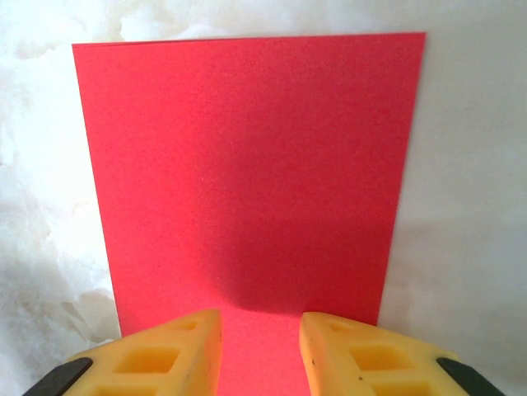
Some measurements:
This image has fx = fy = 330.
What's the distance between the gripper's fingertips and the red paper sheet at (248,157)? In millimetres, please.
About 48 mm

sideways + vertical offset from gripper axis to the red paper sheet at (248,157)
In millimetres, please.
4 mm to the left and 47 mm up

